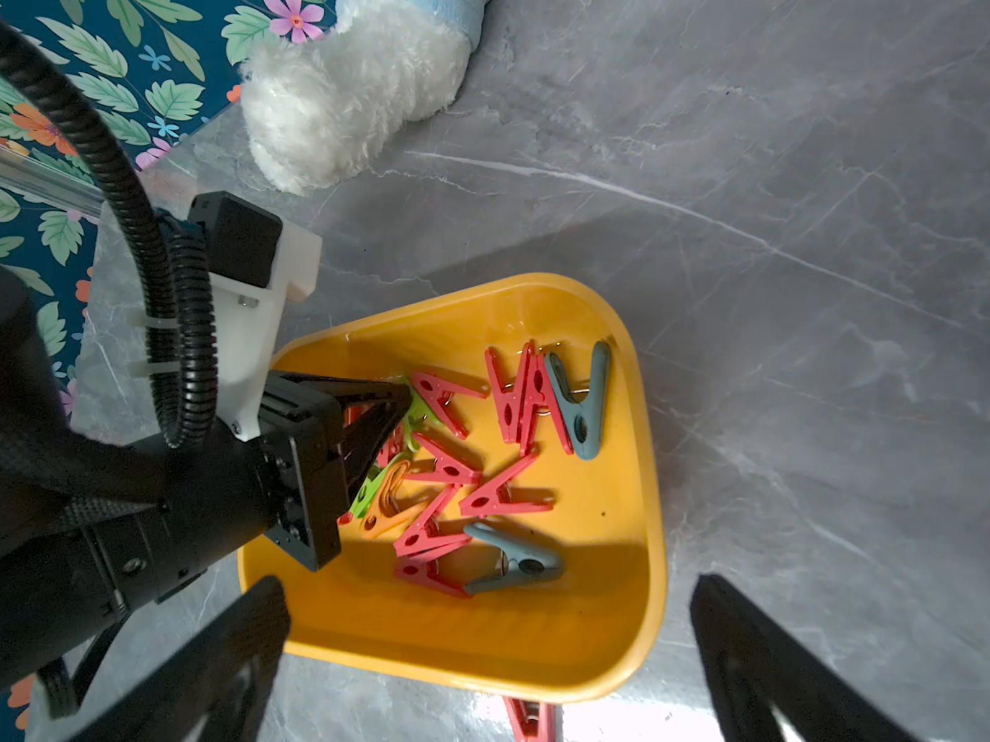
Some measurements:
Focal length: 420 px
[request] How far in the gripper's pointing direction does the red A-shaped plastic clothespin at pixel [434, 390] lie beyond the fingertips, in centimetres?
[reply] 17.0 centimetres forward.
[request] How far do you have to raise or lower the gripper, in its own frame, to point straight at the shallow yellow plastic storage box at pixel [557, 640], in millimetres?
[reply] The TCP, moving up or down in the gripper's frame to center on the shallow yellow plastic storage box at pixel [557, 640], needs to go 99 millimetres down.
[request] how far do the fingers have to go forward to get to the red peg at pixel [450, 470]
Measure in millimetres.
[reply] Roughly 139 millimetres.
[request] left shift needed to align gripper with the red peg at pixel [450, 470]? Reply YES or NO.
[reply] YES.
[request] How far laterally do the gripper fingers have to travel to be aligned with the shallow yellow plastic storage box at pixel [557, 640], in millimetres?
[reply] Probably 36 millimetres right.
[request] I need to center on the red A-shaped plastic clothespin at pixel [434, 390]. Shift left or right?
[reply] Confirmed: left.
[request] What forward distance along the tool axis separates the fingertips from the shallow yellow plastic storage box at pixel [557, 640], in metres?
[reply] The shallow yellow plastic storage box at pixel [557, 640] is 0.053 metres ahead.
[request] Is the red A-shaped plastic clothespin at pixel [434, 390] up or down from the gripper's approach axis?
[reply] In gripper coordinates, the vertical direction toward the red A-shaped plastic clothespin at pixel [434, 390] is down.
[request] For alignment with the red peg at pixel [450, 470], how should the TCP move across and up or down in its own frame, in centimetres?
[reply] To center the red peg at pixel [450, 470] on the tool axis, the gripper moves 1.6 centimetres left and 8.2 centimetres down.
